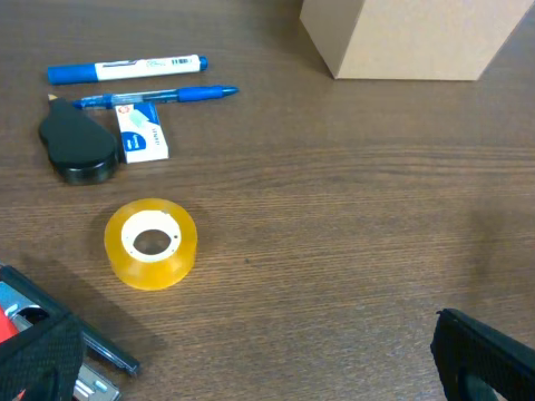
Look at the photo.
the tape roll width across ... 52 mm.
depth of the box located at (385, 39) ... 360 mm.
nearest pick (the tape roll, the blue pen located at (198, 94)) ... The tape roll.
